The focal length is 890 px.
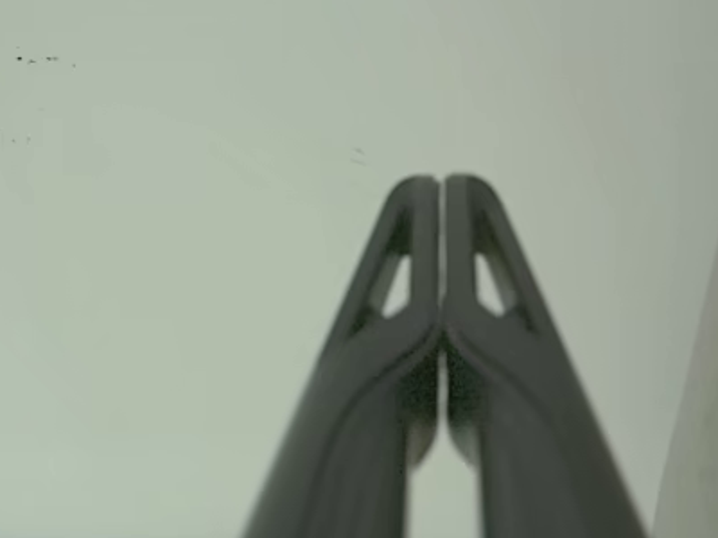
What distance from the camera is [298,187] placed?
61.3 cm

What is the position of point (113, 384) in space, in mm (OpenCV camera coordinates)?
(-194, 89, 732)

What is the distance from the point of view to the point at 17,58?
0.56 m

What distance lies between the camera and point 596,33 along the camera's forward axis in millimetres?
516

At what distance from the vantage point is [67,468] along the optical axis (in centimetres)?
80.2

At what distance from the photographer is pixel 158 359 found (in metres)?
0.71

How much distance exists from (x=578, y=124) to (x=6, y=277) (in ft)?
1.40

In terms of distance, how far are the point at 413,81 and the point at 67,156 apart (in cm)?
23.9

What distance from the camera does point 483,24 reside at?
1.693ft

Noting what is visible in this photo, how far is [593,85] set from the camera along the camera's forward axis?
0.54 meters

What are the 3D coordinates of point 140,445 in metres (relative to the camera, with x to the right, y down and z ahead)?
(-0.183, 0.146, 0.781)

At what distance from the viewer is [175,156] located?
0.59 metres

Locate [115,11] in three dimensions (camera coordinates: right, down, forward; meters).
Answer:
(-0.148, -0.158, 0.529)

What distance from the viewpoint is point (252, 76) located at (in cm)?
55.1
